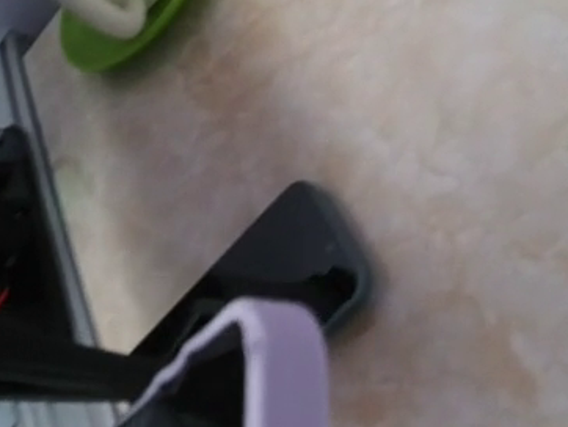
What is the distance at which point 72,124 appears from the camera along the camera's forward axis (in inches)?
20.64

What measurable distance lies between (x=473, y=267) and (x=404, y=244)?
1.34 inches

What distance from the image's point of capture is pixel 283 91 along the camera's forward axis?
0.396 metres

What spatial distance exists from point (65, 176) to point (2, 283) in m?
0.080

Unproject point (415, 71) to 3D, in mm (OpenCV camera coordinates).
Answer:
(57, -62, 344)

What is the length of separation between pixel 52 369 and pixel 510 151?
19.5cm

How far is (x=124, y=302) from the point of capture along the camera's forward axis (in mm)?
427

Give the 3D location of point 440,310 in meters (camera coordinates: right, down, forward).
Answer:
(0.059, 0.036, 0.298)

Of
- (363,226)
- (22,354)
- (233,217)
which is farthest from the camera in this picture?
(233,217)

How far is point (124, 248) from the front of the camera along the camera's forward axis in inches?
17.42

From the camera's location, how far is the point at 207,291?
0.374 m

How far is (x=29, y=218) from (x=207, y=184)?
15.7 cm

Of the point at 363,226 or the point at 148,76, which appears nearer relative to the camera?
the point at 363,226

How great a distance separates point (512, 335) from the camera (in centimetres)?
27.6

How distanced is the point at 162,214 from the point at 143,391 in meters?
0.253

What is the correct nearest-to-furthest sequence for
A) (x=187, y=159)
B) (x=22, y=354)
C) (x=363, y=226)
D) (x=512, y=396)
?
(x=22, y=354)
(x=512, y=396)
(x=363, y=226)
(x=187, y=159)

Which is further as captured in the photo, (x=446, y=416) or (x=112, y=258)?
(x=112, y=258)

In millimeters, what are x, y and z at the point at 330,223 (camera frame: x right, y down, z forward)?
(19, 4, 334)

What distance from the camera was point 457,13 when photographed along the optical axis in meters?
0.338

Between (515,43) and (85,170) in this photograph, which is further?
(85,170)

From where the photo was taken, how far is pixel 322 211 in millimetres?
338

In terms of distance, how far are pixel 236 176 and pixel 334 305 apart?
0.107 m

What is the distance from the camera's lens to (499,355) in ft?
0.906
